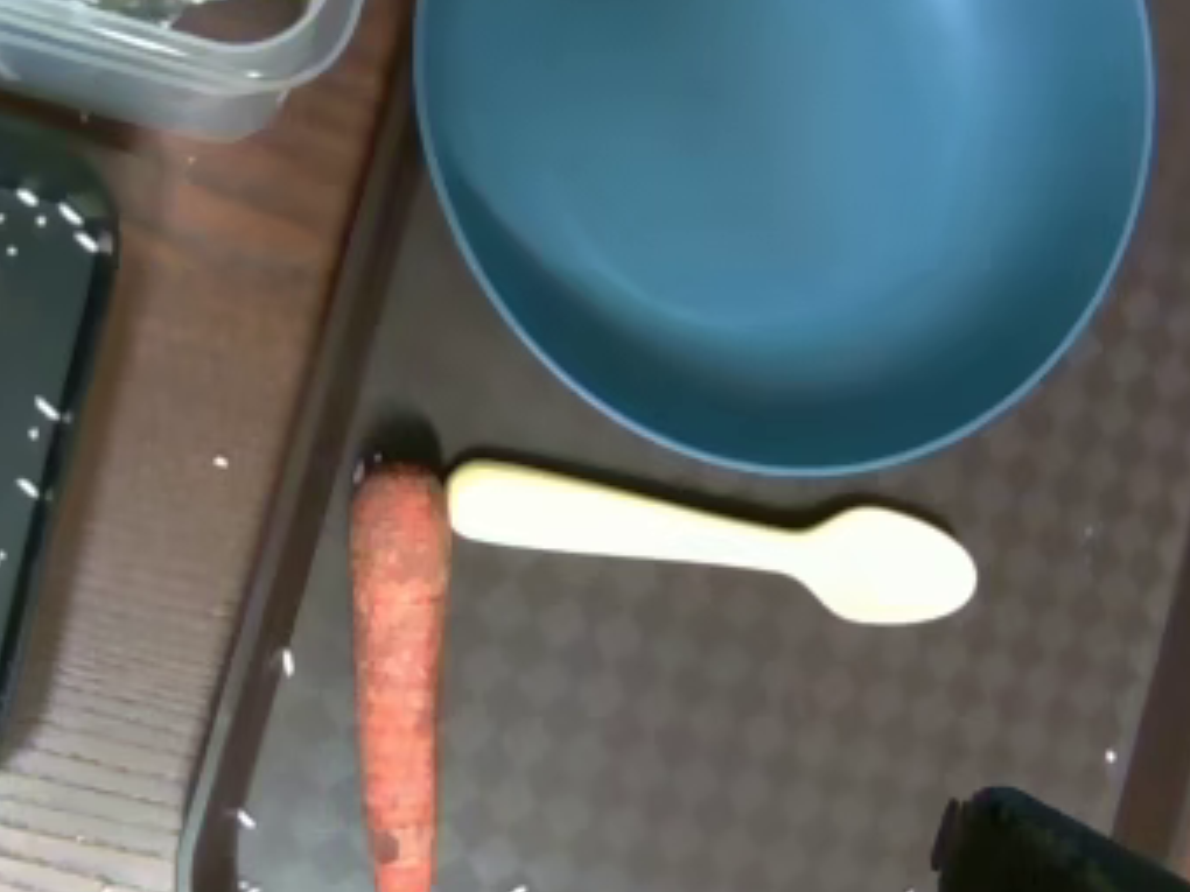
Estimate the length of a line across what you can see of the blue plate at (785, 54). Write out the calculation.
Actual size ~ 19.3 cm
Opposite edges: (428, 148), (1149, 148)
Size in pixels = 1149 - 428 = 721 px
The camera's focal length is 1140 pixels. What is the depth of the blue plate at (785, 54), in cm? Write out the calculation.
Depth = focal length * actual size / size in pixels = 1140 * 19.3 / 721 = 30.5 cm
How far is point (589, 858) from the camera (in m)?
0.329
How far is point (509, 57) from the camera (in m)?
0.315
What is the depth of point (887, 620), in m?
0.339
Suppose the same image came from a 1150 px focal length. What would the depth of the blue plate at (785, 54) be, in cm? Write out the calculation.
Depth = focal length * actual size / size in pixels = 1150 * 19.3 / 721 = 30.8 cm
